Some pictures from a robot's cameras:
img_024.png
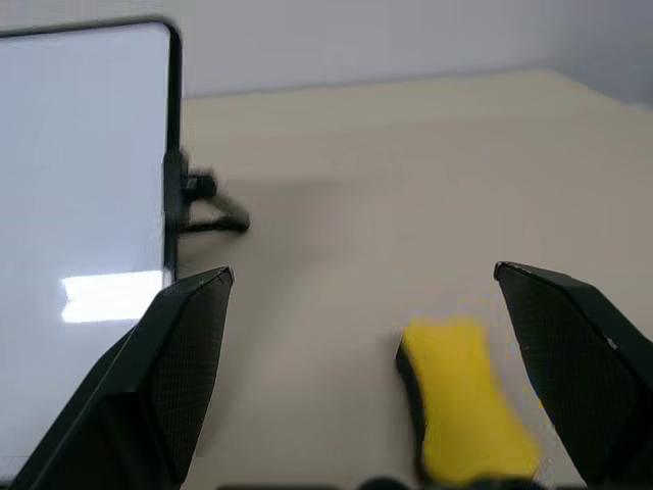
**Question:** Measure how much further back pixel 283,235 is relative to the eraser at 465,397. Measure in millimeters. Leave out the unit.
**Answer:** 103

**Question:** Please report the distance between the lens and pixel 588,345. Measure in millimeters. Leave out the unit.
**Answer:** 68

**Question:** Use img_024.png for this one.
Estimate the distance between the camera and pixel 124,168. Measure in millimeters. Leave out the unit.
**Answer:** 165

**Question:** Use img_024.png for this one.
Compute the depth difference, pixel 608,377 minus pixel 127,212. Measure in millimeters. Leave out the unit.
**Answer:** -96

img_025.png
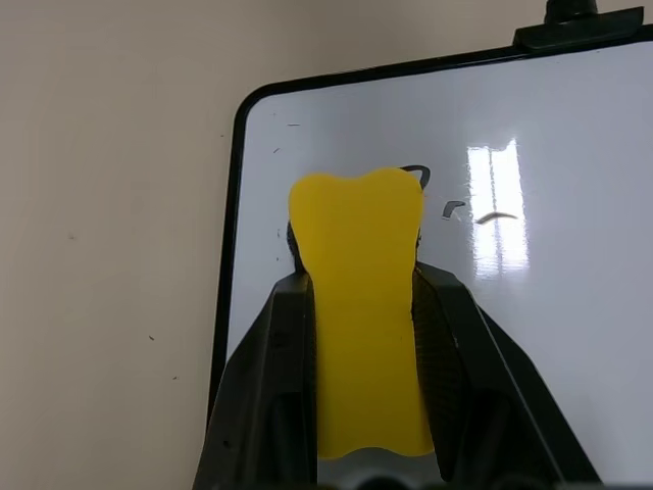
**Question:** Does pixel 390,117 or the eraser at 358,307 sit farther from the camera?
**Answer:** pixel 390,117

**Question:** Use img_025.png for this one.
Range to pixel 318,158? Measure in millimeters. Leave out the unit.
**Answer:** 125

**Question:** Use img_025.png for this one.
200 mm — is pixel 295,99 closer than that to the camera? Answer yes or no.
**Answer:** yes

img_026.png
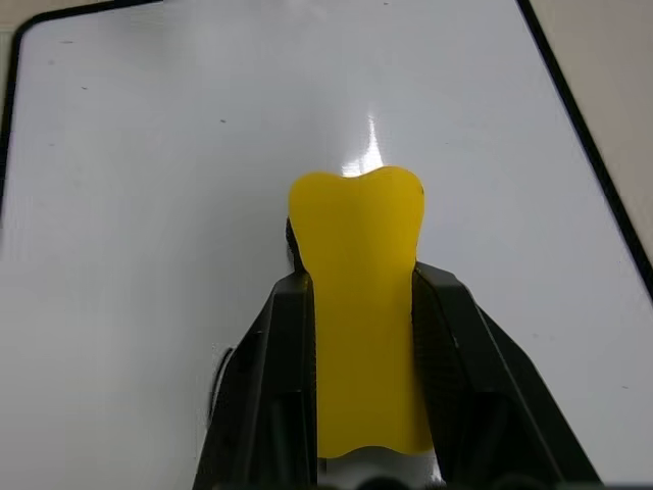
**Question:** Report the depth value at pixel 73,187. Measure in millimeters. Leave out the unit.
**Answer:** 127

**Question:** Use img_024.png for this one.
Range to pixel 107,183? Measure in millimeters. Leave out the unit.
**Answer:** 164

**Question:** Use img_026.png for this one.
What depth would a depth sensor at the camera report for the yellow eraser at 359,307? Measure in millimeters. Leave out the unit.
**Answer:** 91

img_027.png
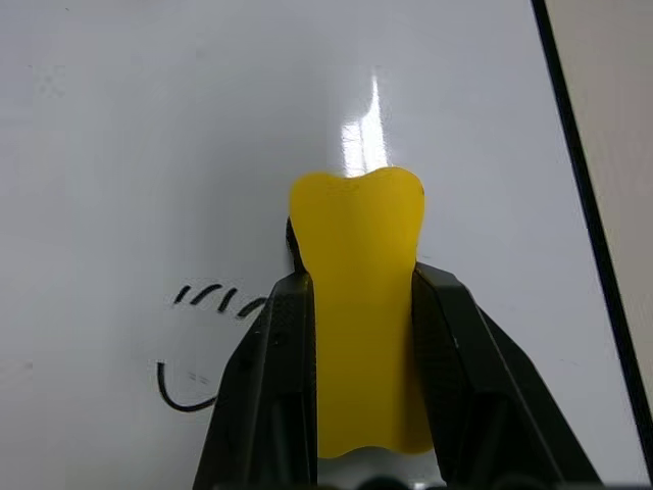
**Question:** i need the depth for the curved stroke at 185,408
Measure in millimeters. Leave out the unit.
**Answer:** 105

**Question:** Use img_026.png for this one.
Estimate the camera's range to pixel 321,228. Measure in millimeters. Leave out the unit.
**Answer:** 97

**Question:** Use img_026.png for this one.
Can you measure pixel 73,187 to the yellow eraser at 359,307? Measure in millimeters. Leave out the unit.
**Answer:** 100

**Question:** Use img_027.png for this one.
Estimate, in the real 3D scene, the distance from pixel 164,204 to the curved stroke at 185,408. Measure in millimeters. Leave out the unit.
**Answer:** 57

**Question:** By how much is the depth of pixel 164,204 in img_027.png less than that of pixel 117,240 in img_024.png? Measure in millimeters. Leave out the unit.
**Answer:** 41

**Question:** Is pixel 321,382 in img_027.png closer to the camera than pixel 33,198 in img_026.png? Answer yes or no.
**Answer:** yes

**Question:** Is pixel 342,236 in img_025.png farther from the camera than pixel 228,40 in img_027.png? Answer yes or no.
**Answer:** no

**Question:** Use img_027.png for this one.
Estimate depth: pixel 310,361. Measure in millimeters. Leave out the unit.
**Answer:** 68

